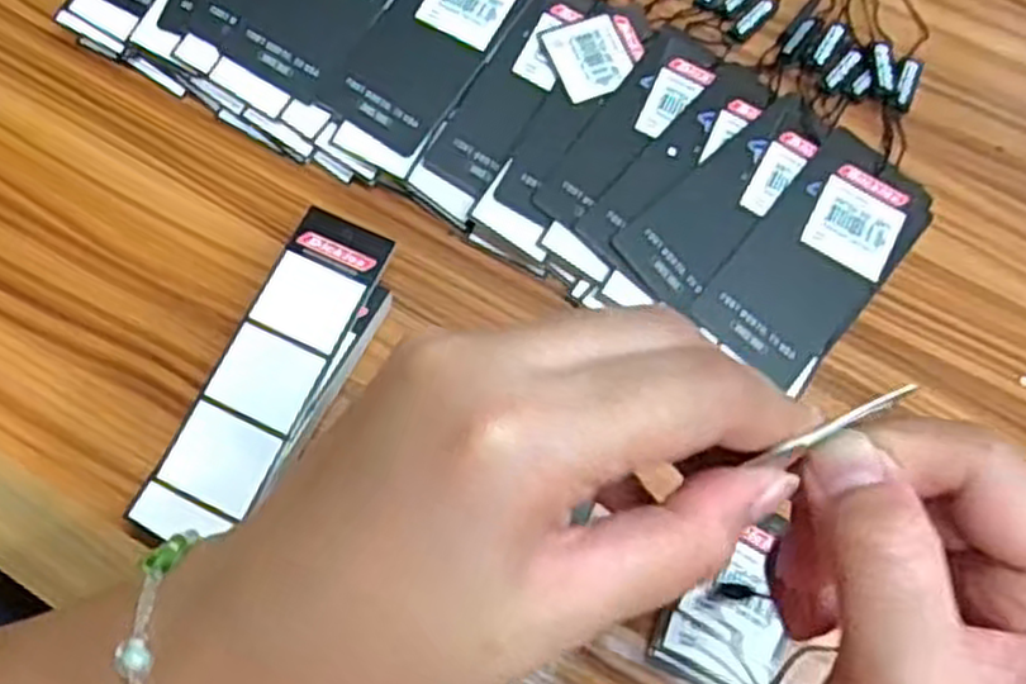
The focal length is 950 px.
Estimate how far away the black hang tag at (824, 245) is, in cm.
38.0
